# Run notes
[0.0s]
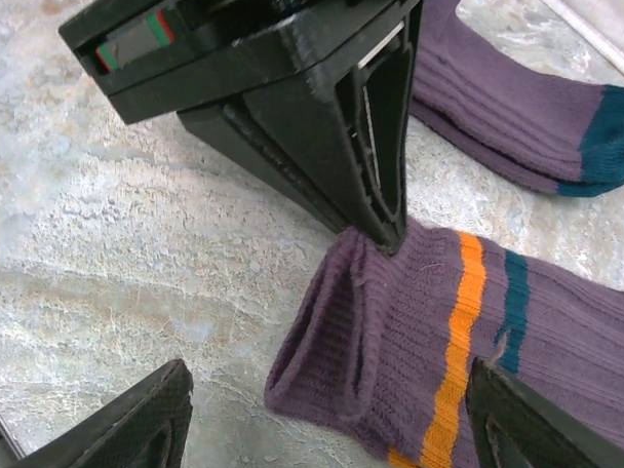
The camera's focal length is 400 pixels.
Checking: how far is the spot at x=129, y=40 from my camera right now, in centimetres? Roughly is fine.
About 9 centimeters from the camera.
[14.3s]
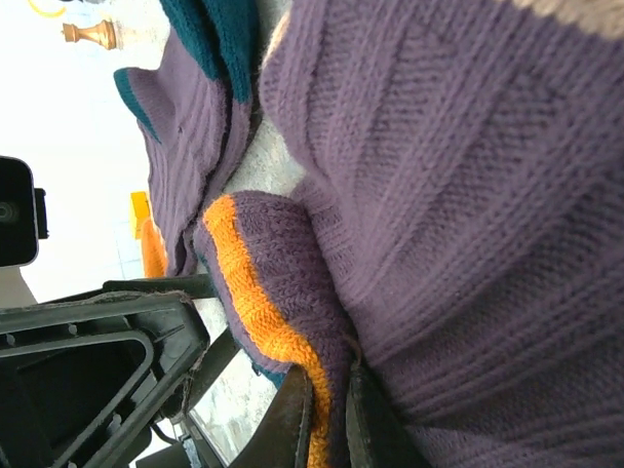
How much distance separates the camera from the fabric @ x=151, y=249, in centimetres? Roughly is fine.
36 centimeters from the camera.
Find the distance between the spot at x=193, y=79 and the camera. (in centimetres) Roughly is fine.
The spot at x=193, y=79 sits about 17 centimeters away.
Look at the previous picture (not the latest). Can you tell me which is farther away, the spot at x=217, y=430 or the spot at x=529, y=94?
Probably the spot at x=529, y=94.
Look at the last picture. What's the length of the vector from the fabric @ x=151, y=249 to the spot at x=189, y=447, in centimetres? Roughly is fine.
I get 22 centimeters.
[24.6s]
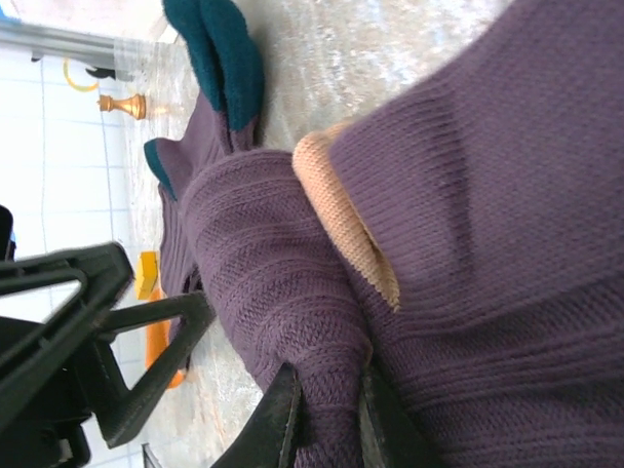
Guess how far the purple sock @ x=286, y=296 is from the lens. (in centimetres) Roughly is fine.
It's roughly 9 centimeters from the lens.
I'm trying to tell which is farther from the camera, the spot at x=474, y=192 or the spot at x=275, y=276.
That's the spot at x=275, y=276.
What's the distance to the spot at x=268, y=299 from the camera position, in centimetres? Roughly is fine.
That's 9 centimeters.
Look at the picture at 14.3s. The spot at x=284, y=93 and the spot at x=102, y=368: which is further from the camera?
The spot at x=102, y=368, I'd say.
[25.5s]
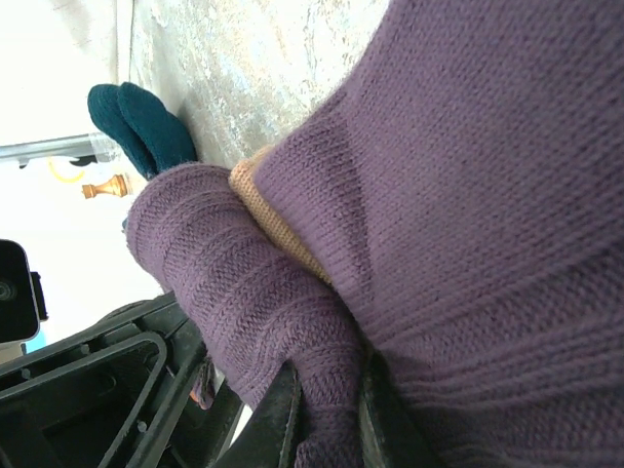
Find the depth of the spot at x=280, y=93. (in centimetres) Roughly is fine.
Somewhere near 11 centimeters.
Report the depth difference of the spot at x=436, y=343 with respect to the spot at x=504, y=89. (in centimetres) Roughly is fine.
It's 2 centimeters farther away.
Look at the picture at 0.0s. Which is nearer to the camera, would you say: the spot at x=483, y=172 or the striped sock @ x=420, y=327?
The striped sock @ x=420, y=327 is the nearer one.
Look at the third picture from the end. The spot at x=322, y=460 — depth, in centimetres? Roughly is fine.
Depth: 8 centimeters.
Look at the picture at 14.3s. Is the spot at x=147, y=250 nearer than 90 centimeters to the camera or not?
Yes.
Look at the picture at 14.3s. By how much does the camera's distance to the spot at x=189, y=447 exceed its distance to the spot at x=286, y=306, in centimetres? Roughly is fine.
Looks like 34 centimeters.
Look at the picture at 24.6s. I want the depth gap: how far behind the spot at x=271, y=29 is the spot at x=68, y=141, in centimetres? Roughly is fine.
Close to 56 centimeters.
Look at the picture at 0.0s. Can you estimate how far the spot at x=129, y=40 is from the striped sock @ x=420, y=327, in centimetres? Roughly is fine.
I get 12 centimeters.
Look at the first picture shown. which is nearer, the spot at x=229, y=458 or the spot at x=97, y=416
The spot at x=97, y=416 is closer.
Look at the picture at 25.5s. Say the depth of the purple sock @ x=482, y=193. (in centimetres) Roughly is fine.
Somewhere near 6 centimeters.
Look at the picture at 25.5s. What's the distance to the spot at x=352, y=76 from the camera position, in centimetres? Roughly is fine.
8 centimeters from the camera.
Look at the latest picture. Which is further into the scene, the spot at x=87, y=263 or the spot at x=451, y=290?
The spot at x=87, y=263 is farther.
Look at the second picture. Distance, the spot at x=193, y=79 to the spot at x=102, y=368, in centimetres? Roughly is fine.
Straight line: 11 centimeters.
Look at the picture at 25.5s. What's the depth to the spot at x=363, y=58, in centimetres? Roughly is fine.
Looks like 8 centimeters.
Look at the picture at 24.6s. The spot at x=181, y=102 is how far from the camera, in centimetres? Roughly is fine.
31 centimeters.
